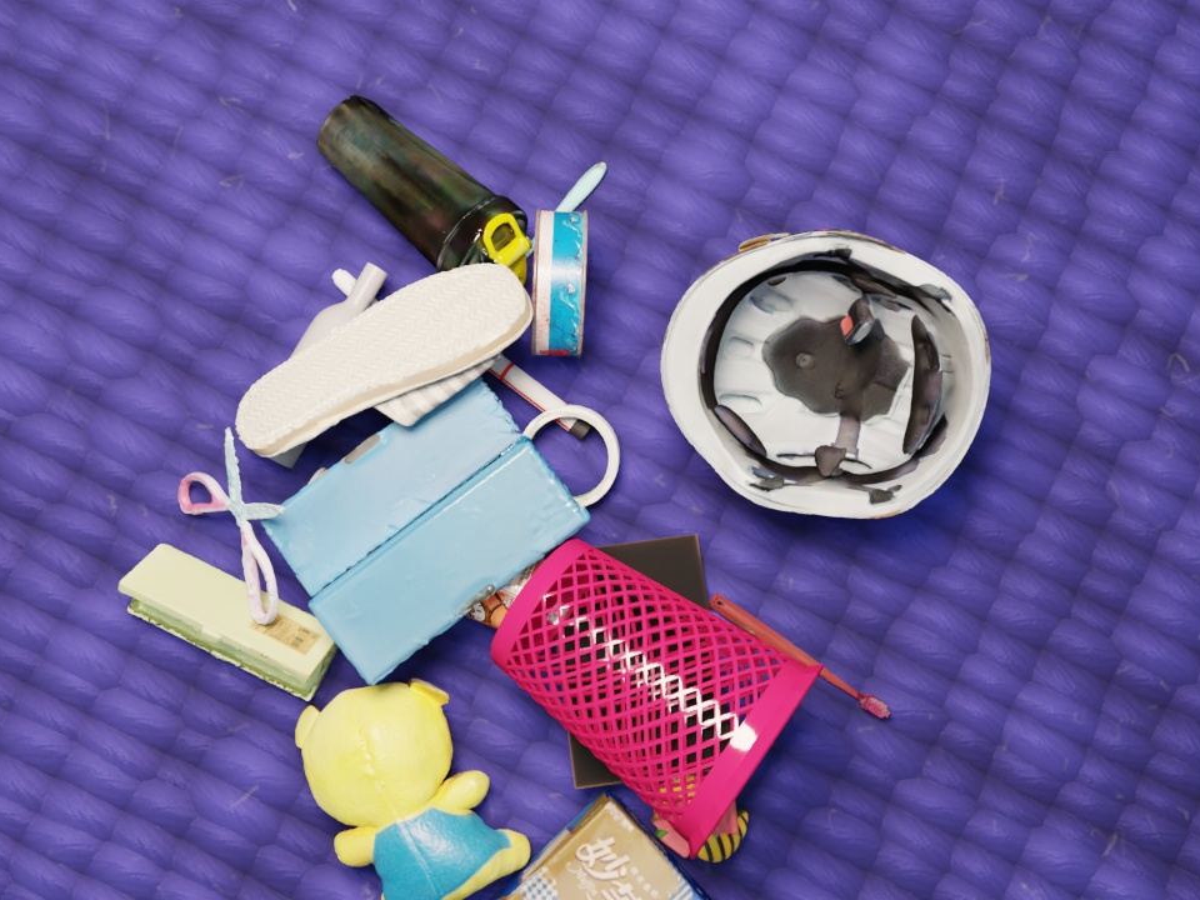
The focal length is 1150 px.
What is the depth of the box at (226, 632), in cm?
102.1
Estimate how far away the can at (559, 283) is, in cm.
101.5
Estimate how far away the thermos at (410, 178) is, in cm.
103.3
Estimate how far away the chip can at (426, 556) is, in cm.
101.7
